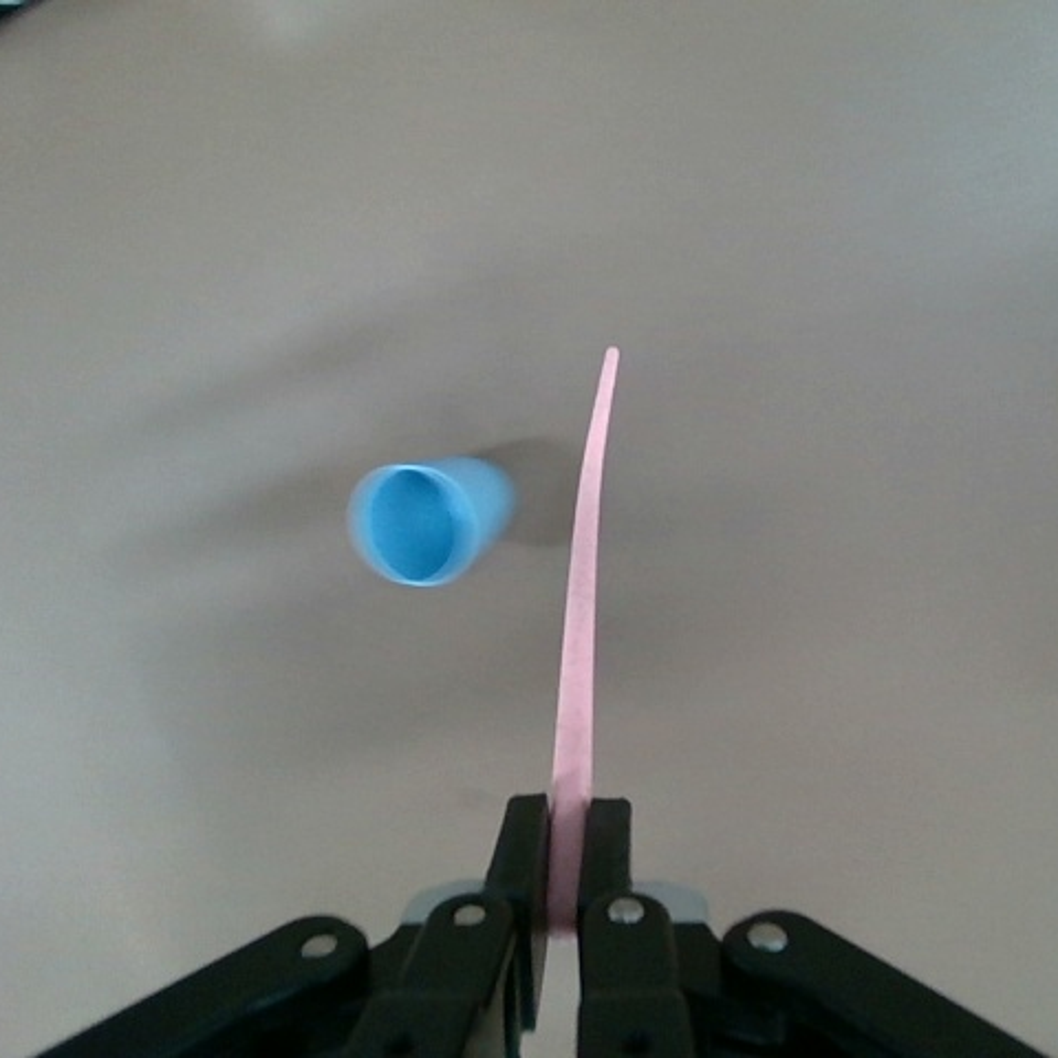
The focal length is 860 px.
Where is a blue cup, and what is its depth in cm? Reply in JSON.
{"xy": [426, 519], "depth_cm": 60.0}
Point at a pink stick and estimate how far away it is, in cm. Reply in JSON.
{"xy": [571, 765], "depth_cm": 16.6}
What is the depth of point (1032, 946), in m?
0.62
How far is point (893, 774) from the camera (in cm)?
61.1
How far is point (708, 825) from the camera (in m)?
0.66
